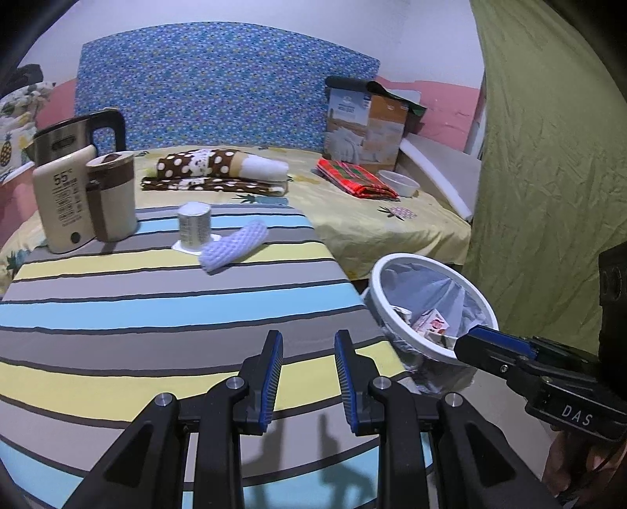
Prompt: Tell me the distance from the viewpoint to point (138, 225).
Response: 13.8 in.

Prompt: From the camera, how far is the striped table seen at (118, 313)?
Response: 8.1 in.

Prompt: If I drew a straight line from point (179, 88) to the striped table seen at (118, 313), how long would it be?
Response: 53.9 in.

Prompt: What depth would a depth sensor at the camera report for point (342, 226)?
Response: 26.9 in.

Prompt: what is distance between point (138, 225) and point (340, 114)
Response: 51.0 in.

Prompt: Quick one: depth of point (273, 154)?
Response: 48.8 in.

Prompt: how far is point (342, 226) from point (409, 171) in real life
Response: 36.2 in.

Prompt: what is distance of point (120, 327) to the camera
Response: 7.6 in.

